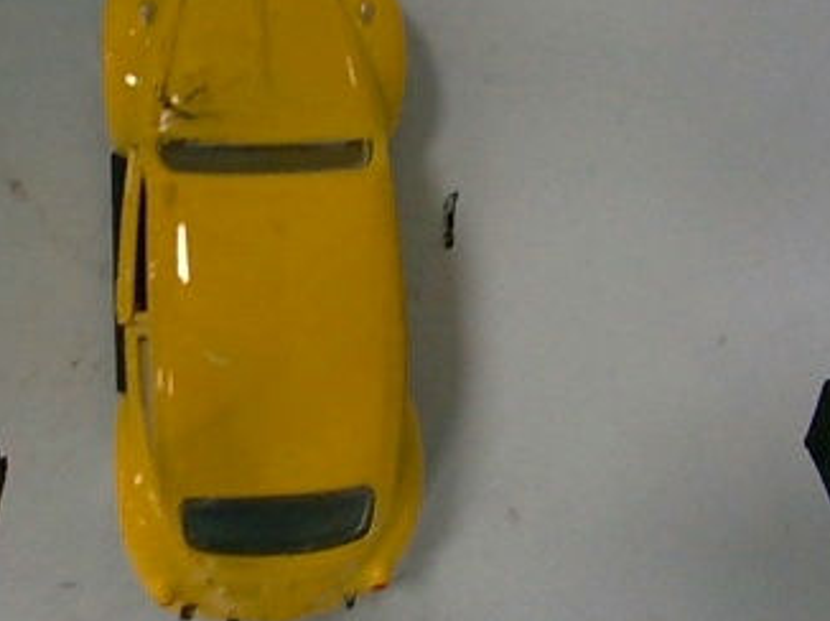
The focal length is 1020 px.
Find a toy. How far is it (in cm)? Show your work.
Position in the image: (255, 64)
Edges: (116, 293), (401, 280)
Apparent size = √((401 - 116)² + (293 - 280)²) = 285 px
Real size ≈ 3.9 cm
Distance from the camera = focal length × real size / apparent size = 1020 × 3.9 / 285 = 14.0 cm
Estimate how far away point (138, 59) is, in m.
0.143
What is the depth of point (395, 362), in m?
0.138
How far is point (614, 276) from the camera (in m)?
0.184
